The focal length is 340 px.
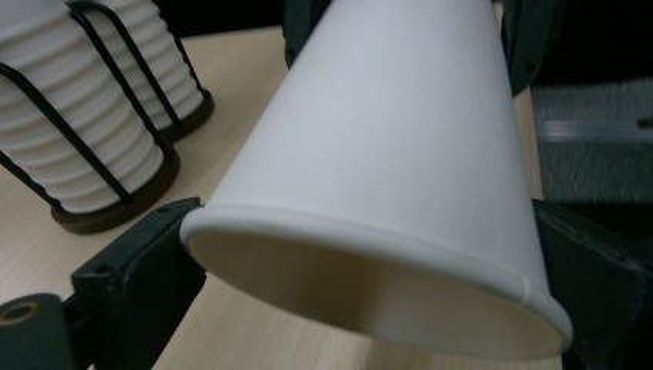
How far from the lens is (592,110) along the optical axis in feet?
3.41

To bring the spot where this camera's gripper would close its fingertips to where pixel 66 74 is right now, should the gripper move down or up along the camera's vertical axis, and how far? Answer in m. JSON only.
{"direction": "up", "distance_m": 0.076}

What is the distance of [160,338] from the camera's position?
0.236 ft

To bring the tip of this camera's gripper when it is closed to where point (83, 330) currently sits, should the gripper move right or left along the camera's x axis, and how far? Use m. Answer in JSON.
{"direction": "left", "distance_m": 0.053}

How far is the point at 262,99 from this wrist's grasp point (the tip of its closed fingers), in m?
0.27

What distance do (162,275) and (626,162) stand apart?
1159 millimetres

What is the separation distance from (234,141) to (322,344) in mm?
203

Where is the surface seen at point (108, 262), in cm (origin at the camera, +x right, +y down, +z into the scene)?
(-4.2, 1.5, 6.3)

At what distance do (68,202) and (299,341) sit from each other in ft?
0.68

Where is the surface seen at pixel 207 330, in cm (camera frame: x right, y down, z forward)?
(-6.3, 7.7, 17.6)

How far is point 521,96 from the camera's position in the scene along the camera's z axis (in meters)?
0.26

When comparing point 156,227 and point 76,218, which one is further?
point 76,218

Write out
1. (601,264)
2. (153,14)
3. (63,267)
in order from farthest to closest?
(153,14)
(63,267)
(601,264)

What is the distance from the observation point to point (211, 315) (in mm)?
182

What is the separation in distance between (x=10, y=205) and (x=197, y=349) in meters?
0.28

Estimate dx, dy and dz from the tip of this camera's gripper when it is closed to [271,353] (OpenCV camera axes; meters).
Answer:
(-0.036, 0.073, 0.046)

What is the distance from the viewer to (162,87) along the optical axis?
0.993 ft

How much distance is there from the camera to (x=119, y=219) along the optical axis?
0.824ft

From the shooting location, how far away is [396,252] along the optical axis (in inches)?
1.97

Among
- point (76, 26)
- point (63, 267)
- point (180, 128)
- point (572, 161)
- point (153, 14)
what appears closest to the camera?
point (76, 26)

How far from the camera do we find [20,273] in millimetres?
241

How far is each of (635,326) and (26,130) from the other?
0.935 ft

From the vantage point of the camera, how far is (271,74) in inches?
15.16

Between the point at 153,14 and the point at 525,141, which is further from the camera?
the point at 153,14

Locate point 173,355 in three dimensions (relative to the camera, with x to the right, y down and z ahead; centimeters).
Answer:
(-7.9, 8.7, 17.0)

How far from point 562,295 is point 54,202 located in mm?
319

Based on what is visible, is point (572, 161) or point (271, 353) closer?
point (271, 353)
